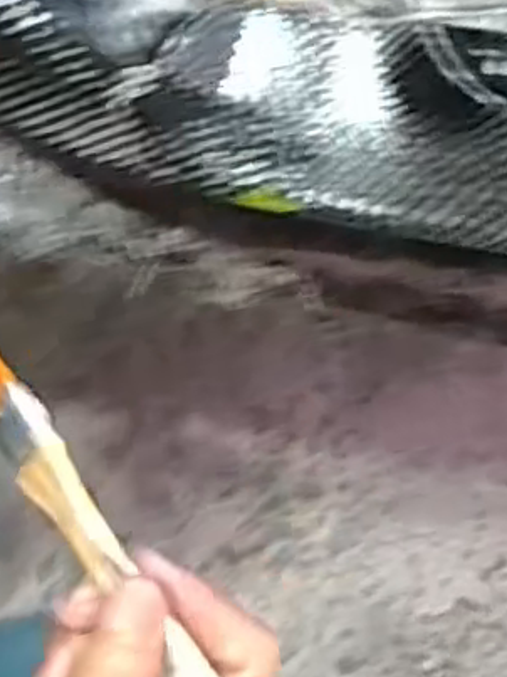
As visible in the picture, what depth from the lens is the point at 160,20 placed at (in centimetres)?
44.3

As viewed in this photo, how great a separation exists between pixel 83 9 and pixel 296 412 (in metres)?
0.89

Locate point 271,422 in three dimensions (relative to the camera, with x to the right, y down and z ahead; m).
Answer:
(0.022, 0.102, 1.294)

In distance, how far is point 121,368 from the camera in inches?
51.04

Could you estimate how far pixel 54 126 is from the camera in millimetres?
460

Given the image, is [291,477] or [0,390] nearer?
[0,390]

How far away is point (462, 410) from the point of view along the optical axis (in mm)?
1292

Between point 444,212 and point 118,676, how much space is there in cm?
24.9

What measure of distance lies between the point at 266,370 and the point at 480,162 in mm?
863

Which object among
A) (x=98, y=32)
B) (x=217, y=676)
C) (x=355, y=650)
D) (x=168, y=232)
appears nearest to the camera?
(x=217, y=676)

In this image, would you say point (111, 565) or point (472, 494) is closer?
point (111, 565)

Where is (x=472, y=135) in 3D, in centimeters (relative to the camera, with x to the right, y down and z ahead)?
(9.4, -8.7, 43.6)

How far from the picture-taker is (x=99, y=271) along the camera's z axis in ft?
4.23

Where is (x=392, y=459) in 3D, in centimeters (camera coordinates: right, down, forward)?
(17.1, 14.7, 129.5)

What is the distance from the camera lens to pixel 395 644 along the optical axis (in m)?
1.27

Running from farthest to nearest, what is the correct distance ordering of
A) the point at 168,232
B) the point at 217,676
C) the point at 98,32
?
1. the point at 168,232
2. the point at 98,32
3. the point at 217,676

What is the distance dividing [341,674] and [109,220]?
2.813 feet

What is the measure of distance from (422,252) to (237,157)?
13.8 centimetres

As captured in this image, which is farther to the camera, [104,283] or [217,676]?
[104,283]

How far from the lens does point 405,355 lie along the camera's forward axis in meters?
1.30

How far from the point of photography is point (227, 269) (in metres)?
0.57

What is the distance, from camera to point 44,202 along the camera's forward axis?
1.823 ft

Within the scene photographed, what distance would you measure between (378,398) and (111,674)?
1.02 meters
